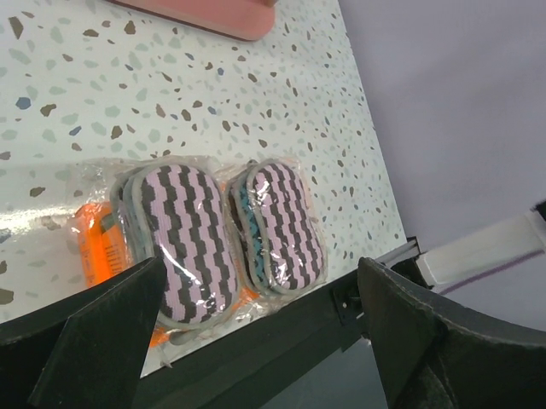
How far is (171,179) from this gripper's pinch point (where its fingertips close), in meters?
0.174

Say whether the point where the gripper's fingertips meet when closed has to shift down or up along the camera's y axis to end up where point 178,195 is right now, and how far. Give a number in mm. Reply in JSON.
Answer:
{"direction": "up", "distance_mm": 35}

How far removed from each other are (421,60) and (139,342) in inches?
35.68

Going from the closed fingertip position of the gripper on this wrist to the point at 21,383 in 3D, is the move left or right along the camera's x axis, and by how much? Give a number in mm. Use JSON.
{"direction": "left", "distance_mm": 42}

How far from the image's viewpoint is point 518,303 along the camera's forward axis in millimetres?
751

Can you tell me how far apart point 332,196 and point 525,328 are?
0.626 metres

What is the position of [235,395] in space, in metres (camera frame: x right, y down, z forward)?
(-0.058, 0.252, 0.441)

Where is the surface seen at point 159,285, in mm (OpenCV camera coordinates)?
(-51, 33, 141)

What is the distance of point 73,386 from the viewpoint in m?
0.081

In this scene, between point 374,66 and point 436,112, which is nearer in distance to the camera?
point 436,112

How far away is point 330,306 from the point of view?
0.608 metres

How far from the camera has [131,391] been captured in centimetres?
11.4

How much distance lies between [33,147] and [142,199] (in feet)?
0.588

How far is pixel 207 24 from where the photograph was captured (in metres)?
0.536

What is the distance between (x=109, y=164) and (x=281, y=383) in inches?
15.39

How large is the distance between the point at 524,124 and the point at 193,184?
0.728 metres

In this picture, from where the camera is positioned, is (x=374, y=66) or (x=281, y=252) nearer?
(x=281, y=252)

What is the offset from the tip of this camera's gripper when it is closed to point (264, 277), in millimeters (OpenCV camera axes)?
(-8, 52, 215)

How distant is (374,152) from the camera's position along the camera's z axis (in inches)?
33.81

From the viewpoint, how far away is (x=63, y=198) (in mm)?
362

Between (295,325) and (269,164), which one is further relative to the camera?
(295,325)

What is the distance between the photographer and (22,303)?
319 millimetres

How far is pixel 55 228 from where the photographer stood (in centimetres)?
35.1

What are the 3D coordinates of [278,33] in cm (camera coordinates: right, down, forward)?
(0.0, -36.3, 69.1)

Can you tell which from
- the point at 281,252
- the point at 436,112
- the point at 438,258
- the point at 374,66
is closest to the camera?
the point at 281,252

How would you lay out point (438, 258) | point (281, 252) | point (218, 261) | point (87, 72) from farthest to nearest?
point (438, 258)
point (87, 72)
point (281, 252)
point (218, 261)

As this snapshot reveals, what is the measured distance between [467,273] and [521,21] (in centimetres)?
54.9
